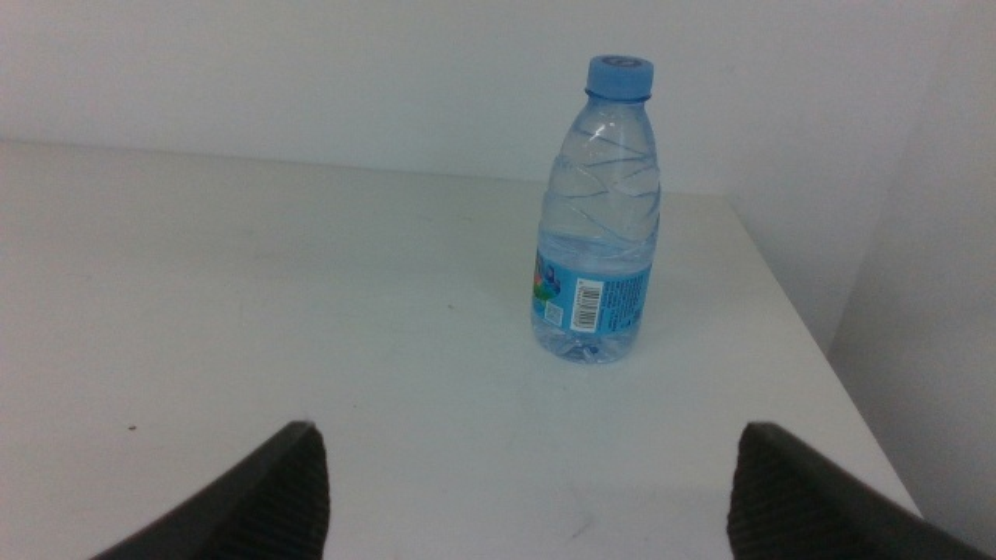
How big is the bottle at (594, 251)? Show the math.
Actual size ≈ 17.0 cm
Edges: (579, 362), (622, 57)
Size in the image = √((622 - 579)² + (362 - 57)²) = 308 px
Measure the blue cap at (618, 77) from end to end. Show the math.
Actual size ≈ 3.1 cm
Edges: (588, 75), (650, 81)
Size in the image = √((650 - 588)² + (81 - 75)²) = 62 px
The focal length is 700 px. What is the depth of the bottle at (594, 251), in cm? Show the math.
Depth = focal length · actual size / size in the image = 700 · 17.0 / 308 = 38.6 cm
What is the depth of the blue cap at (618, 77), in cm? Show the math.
Depth = focal length · actual size / size in the image = 700 · 3.1 / 62 = 35.0 cm
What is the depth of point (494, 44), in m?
0.586
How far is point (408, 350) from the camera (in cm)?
41.0
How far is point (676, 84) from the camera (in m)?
0.601
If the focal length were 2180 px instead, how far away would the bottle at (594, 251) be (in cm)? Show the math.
Depth = focal length · actual size / size in the image = 2180 · 17.0 / 308 = 120.3 cm
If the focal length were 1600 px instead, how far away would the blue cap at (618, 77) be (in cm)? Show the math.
Depth = focal length · actual size / size in the image = 1600 · 3.1 / 62 = 80.0 cm
